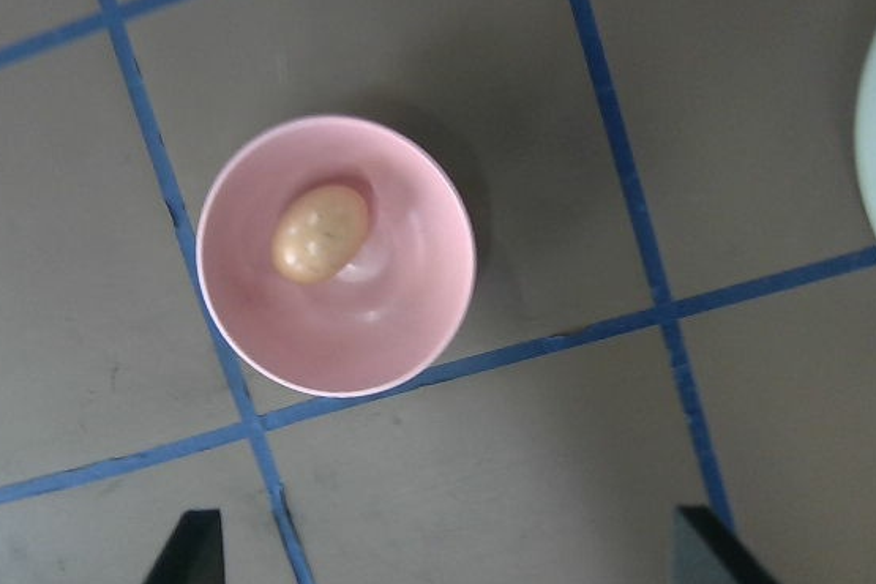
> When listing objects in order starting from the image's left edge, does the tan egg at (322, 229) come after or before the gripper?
Before.
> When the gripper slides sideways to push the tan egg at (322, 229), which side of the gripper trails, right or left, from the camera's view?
Right.
